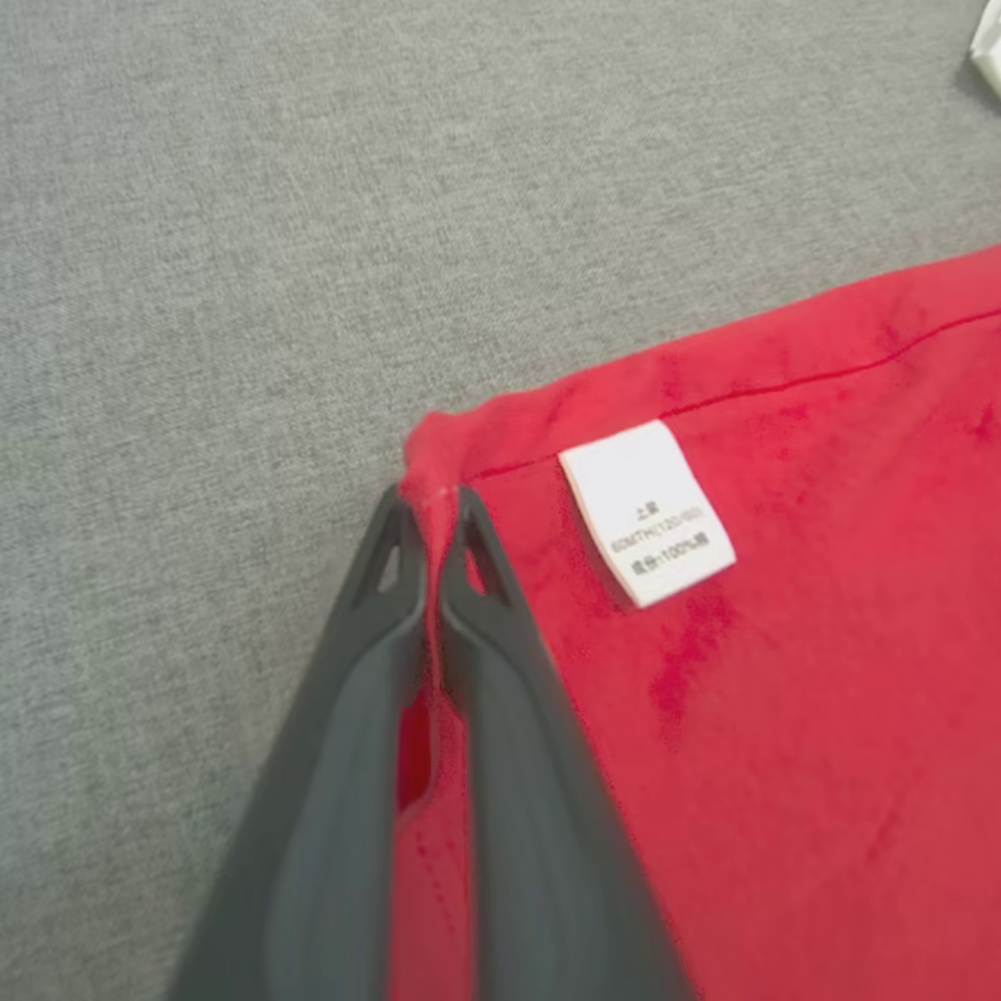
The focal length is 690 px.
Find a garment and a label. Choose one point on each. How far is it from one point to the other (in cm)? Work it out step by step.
Garment: pixel (948, 728), depth ≈ 12.5 cm
Label: pixel (646, 509), depth ≈ 13.3 cm
Gap in the image plane ≈ 6.9 cm
Depth gap = 13.3 - 12.5 = 0.8 cm
Straight-line distance = sqrt(gap in the image plane^2 + depth gap^2) = sqrt(6.9^2 + 0.8^2) = 6.9 cm
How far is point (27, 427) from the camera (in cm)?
13.6
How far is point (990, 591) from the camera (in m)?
0.135
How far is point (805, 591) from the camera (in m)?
0.131
